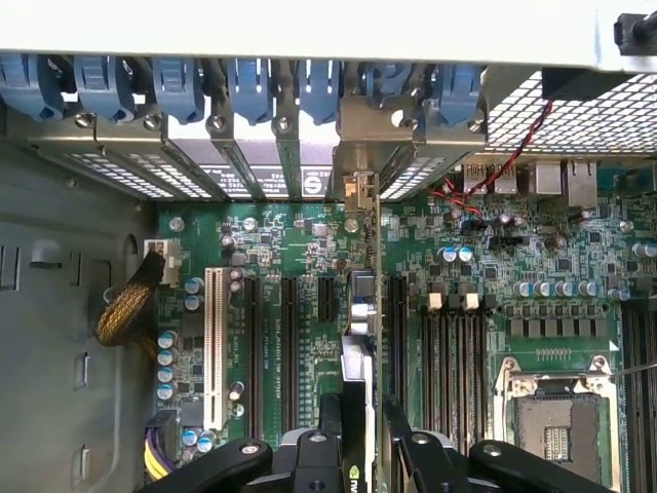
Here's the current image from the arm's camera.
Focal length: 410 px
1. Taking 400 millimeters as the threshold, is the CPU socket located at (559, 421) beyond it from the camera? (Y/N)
N.
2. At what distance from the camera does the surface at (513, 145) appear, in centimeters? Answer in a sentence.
Measured from the camera, the surface at (513, 145) is 20 centimeters away.
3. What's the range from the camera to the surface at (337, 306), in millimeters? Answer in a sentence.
The depth of the surface at (337, 306) is 232 millimeters.
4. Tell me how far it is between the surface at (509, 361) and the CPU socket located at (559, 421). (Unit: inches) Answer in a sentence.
Taking depth into account, the surface at (509, 361) and the CPU socket located at (559, 421) are 2 inches apart.
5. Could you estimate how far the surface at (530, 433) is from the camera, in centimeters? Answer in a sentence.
The distance between the lens and the surface at (530, 433) is 23 centimeters.
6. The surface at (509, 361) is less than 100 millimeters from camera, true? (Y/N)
N.
